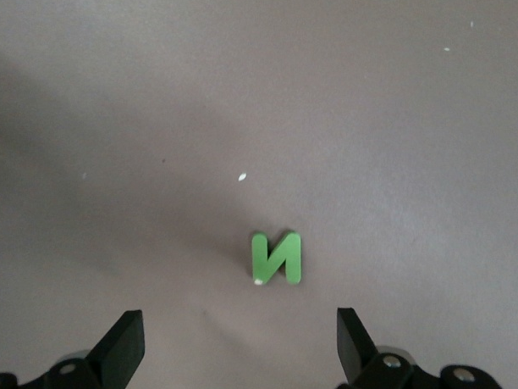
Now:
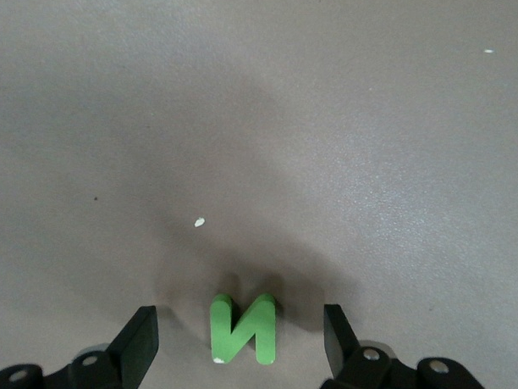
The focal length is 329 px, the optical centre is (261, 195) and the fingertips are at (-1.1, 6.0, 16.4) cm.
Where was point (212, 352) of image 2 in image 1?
[253, 276]
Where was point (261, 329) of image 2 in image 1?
[290, 256]
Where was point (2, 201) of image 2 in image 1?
[93, 164]
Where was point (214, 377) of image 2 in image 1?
[255, 295]
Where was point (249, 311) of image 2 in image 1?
[280, 244]
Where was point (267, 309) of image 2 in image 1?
[295, 241]
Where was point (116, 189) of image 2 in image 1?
[178, 153]
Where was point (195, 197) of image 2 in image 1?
[238, 158]
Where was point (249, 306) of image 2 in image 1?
[280, 240]
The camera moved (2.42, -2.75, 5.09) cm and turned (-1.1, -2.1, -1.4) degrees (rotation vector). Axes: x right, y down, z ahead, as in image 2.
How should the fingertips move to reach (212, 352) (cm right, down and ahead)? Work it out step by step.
In image 1: (253, 276)
Lens distortion: small
Without the rotation = (253, 276) rotated by (1.1, 2.1, 1.4) degrees = (263, 269)
Shift in y = 269 - 352 = -83 px
Pixels from centre = 269 - 195 = 74 px
Depth = (focal length * move down - pixels from centre * move ahead) / shift = (329 * (-2.75) - 74 * 5.09) / (-83) = (-904.75 - 376.66) / (-83) = -1281.41 / (-83) = 15.4 cm
Right of the camera = (x - centre x) * depth / focal length = (212 - 261) * 15.4 / 329 = -2.3 cm
Down from the camera = (y - centre y) * depth / focal length = (352 - 195) * 15.4 / 329 = 7.3 cm
From the fingertips = (right, down, depth) - fingertips = (-2.3, 7.3, 15.4) - (-1.1, 6.0, 16.4) = (-1.2, 1.3, -1.0) cm
Is that point where the fingertips would close? maybe
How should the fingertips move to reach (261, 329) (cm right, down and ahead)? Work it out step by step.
In image 1: (290, 256)
Lens distortion: small
Without the rotation = (290, 256) rotated by (1.1, 2.1, 1.4) degrees = (301, 251)
Shift in y = 251 - 329 = -78 px
Pixels from centre = 251 - 195 = 56 px
Depth = (focal length * move down - pixels from centre * move ahead) / shift = (329 * (-2.75) - 56 * 5.09) / (-78) = (-904.75 - 285.04) / (-78) = -1189.79 / (-78) = 15.3 cm
Right of the camera = (x - centre x) * depth / focal length = (261 - 261) * 15.3 / 329 = 0.0 cm
Down from the camera = (y - centre y) * depth / focal length = (329 - 195) * 15.3 / 329 = 6.2 cm
From the fingertips = (right, down, depth) - fingertips = (0.0, 6.2, 15.3) - (-1.1, 6.0, 16.4) = (1.1, 0.2, -1.1) cm
Is that point where the fingertips would close? yes
